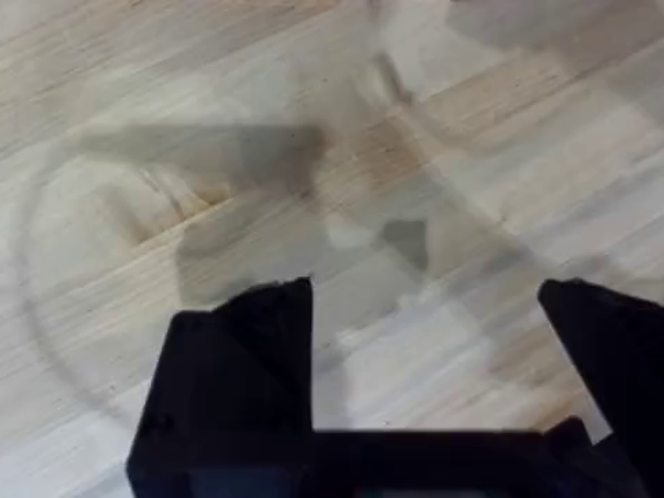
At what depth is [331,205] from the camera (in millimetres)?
394

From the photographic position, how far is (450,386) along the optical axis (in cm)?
43.9

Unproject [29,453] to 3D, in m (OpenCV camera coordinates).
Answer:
(-0.218, 0.147, 0.354)

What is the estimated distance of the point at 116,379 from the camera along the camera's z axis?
365 mm

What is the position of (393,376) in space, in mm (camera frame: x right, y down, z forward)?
(51, 107, 424)

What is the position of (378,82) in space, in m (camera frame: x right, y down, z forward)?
(0.036, -0.129, 0.394)

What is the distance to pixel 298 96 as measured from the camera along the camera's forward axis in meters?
0.379

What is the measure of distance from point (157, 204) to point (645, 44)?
43.6 centimetres

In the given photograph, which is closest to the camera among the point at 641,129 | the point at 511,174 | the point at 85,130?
the point at 85,130

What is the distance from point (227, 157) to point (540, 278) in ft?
0.945

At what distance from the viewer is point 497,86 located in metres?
0.420

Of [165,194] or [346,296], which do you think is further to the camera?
[346,296]

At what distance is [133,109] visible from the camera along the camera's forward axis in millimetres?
350

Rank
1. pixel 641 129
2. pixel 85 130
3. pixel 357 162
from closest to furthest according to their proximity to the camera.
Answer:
pixel 85 130 < pixel 357 162 < pixel 641 129

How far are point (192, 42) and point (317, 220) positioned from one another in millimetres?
157

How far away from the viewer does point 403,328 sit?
0.421 m

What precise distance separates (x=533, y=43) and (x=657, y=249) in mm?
225

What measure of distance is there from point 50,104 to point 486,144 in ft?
1.084

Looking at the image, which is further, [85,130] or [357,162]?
[357,162]

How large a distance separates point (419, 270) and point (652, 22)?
0.986 feet

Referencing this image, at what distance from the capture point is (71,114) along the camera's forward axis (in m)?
0.340

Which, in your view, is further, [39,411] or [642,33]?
[642,33]

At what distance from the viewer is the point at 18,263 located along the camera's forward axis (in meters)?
0.340
